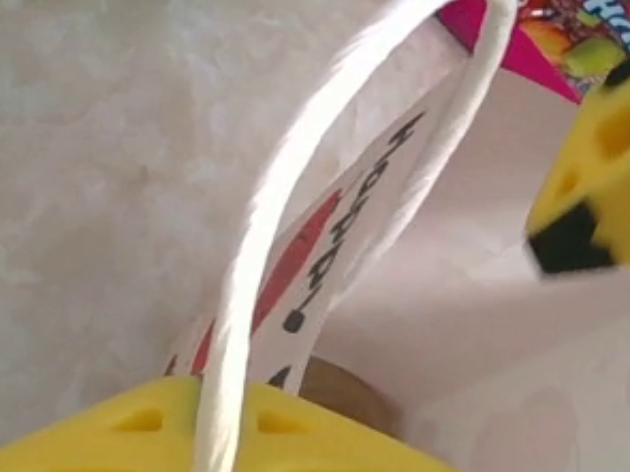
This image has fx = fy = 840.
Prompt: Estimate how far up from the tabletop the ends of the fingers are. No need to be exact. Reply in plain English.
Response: I'd estimate 31 cm.

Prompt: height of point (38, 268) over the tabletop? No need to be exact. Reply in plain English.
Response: It's 0 cm up.

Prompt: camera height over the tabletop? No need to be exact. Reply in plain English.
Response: The camera is at 40 cm.

